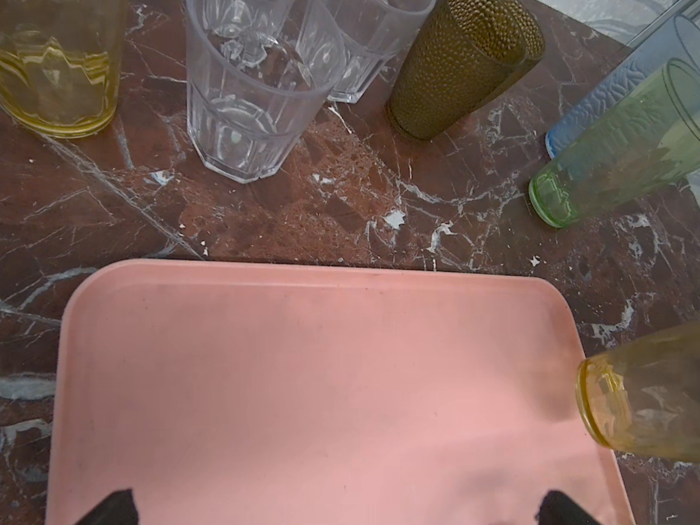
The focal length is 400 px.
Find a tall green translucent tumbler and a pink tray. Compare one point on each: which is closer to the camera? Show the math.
Tall green translucent tumbler: pixel (664, 132), depth ~ 30.5 cm
Pink tray: pixel (329, 420), depth ~ 24.4 cm
Compare the depths: 24.4 < 30.5
Answer: pink tray
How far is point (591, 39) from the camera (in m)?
0.620
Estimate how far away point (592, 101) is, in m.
0.410
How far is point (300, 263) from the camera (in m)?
0.275
